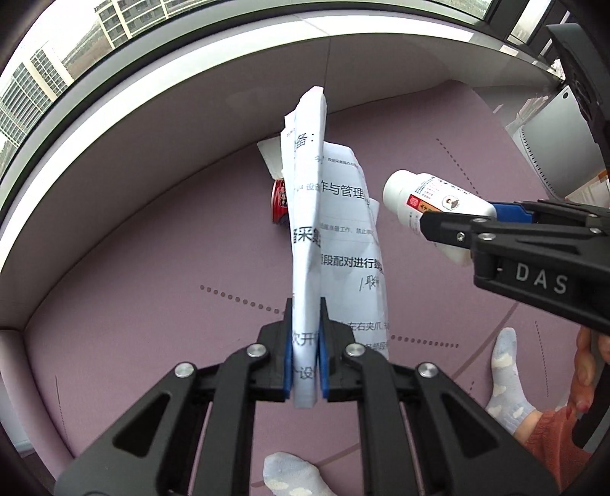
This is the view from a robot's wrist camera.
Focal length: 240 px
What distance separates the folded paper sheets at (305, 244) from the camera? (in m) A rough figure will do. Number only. 0.10
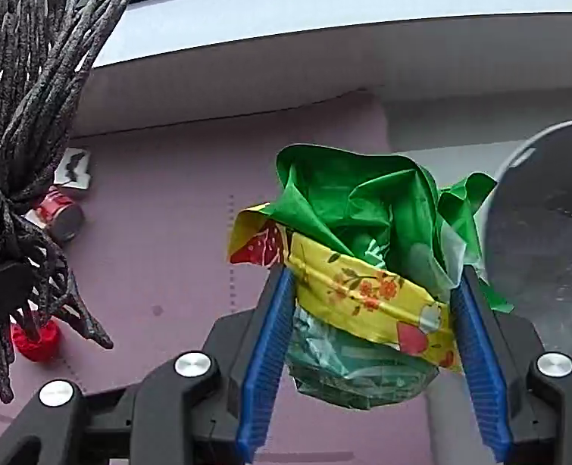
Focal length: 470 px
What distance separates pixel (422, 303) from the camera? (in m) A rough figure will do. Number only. 0.11
